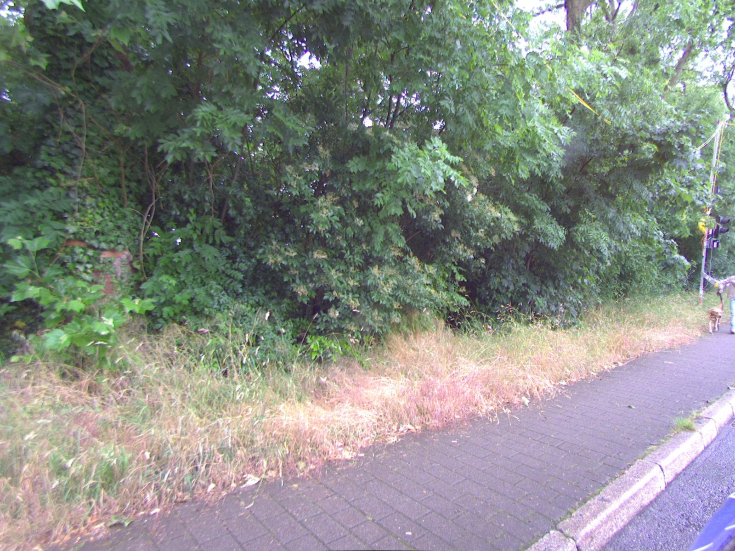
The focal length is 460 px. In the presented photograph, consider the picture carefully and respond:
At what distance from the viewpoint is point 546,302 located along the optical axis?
27.0ft

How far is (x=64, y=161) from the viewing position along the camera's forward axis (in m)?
3.86

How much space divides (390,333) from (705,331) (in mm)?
8256

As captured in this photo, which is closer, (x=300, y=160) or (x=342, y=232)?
(x=300, y=160)

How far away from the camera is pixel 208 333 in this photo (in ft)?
14.2

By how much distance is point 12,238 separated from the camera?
3287 mm

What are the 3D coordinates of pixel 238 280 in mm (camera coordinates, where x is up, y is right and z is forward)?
(-47, -1382, 4942)

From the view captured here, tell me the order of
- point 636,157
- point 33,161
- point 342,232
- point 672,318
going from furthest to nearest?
point 672,318 > point 636,157 > point 342,232 > point 33,161

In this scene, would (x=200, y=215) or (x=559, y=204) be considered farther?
(x=559, y=204)

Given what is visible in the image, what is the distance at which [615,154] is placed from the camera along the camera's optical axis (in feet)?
22.9

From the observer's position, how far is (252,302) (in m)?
4.83

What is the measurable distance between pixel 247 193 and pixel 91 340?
1822mm

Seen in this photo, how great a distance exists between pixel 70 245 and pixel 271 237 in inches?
67.9

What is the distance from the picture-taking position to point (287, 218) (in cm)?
498

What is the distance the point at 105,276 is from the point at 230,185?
134cm

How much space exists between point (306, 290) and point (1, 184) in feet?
9.30

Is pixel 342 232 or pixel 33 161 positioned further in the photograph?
pixel 342 232

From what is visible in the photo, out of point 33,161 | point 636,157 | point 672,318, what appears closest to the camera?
point 33,161

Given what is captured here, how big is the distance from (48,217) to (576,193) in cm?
742

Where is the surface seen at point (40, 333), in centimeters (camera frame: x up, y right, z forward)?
(-42, -246, 350)

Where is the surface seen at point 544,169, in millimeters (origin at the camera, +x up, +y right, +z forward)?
(1526, 2641, 6718)

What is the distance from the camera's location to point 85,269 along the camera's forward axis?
3922mm

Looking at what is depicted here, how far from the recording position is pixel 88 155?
156 inches
